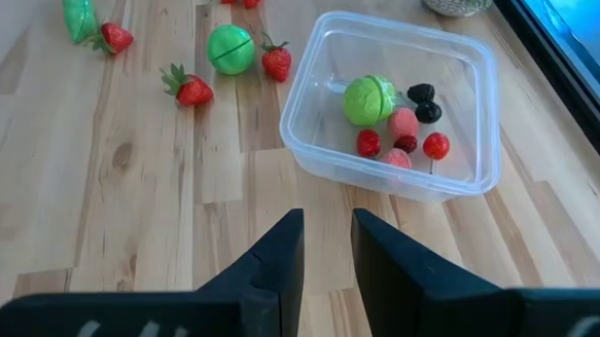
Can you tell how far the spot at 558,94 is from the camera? 377 millimetres
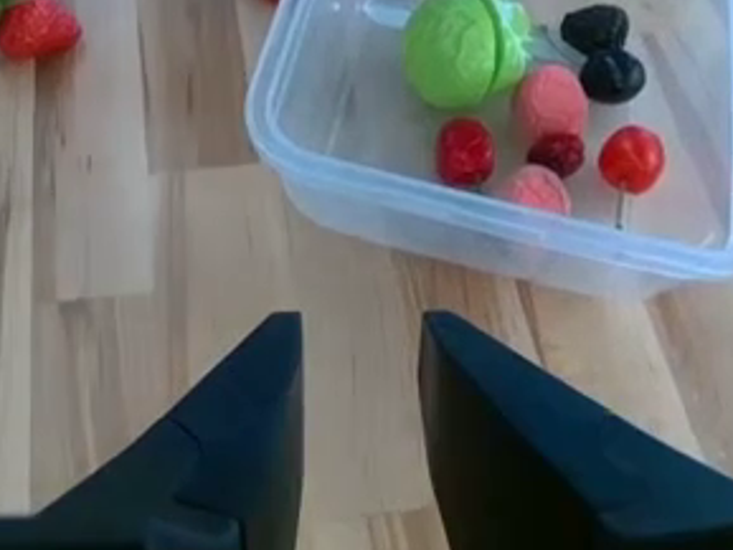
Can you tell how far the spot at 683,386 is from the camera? 304 millimetres
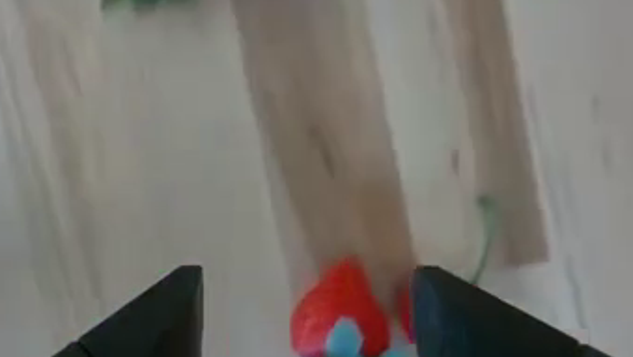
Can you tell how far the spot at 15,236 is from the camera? 205 millimetres
